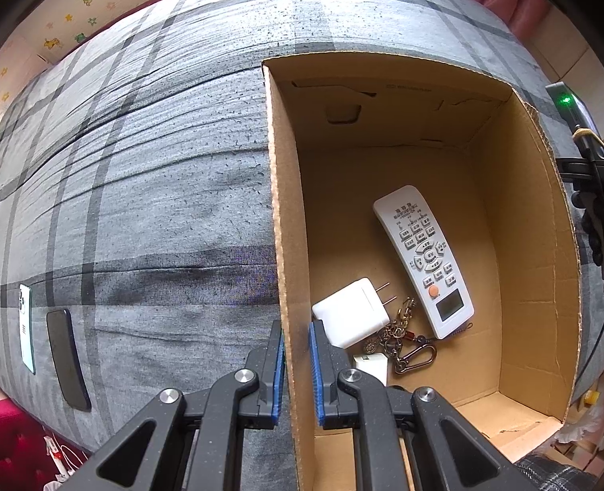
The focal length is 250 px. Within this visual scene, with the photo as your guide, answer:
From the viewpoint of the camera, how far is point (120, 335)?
20.3cm

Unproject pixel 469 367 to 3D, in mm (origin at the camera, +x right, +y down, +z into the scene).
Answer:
(170, 117, 181)

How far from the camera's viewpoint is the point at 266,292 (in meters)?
0.206

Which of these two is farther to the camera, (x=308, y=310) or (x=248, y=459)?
(x=248, y=459)

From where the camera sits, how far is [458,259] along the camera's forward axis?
0.202m

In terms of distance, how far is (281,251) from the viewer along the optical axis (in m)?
0.104

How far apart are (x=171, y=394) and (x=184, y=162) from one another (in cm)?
24.5

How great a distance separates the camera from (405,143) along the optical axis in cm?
22.4

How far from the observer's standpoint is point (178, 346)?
199mm

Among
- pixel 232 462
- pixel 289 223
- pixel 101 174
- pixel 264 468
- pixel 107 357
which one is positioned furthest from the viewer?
pixel 101 174

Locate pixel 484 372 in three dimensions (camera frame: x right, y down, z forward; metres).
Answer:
(0.194, 0.127, 0.177)

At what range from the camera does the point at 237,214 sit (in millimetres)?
222

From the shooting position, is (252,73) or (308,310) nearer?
(308,310)

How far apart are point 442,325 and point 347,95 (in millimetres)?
204

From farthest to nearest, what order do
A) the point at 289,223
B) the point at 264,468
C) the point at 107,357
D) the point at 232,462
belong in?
the point at 107,357, the point at 264,468, the point at 289,223, the point at 232,462

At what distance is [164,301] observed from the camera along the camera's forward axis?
210 mm

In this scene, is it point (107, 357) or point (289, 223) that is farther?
point (107, 357)

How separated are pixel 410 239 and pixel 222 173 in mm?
187

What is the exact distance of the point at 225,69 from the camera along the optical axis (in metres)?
0.267

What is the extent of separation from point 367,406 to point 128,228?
11.18 inches

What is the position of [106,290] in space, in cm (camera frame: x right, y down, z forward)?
(-22.7, 4.7, 21.5)

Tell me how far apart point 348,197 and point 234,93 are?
0.194m

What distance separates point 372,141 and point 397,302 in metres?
0.154
